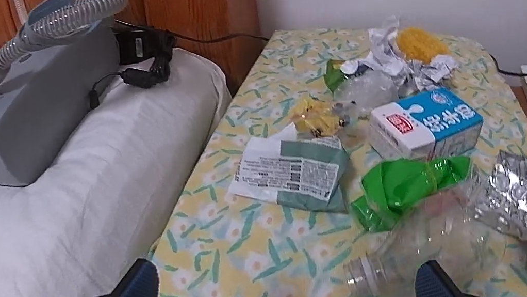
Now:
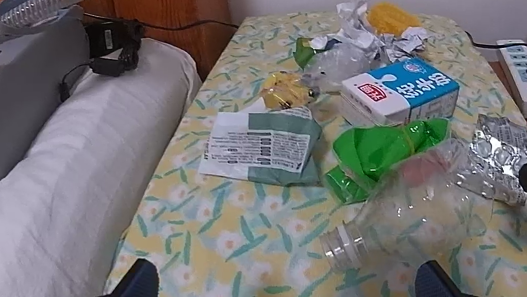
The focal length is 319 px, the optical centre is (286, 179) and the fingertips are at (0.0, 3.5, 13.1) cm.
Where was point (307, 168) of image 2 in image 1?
[334, 196]
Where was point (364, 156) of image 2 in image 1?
[390, 189]
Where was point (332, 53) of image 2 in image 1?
[362, 81]
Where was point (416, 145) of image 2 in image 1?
[439, 181]
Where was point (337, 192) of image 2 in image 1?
[361, 220]
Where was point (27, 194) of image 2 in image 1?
[58, 204]
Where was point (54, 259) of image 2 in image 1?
[85, 269]
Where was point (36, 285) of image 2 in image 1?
[66, 294]
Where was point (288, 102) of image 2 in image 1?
[319, 129]
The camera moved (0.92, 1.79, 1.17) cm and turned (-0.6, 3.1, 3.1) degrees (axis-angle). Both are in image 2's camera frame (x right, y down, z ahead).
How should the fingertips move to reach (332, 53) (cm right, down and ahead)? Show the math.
In image 1: (362, 81)
Lens distortion: too large to triangulate
Depth by eye: about 30.4 cm
Right of the camera: about 4.7 cm
Down from the camera: about -12.8 cm
Offset = (right, down, depth) - fingertips = (4.7, -12.8, 30.4) - (0.0, 3.5, 13.1) = (4.7, -16.3, 17.3) cm
If I closed now, would that point be between the fingertips? no
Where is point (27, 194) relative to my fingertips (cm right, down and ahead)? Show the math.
In image 1: (58, 204)
Lens distortion: too large to triangulate
Depth by eye: about 20.5 cm
Right of the camera: about -22.1 cm
Down from the camera: about 1.3 cm
Offset = (right, down, depth) - fingertips = (-22.1, 1.3, 20.5) - (0.0, 3.5, 13.1) = (-22.1, -2.2, 7.4) cm
If I closed now, would that point be between the fingertips? no
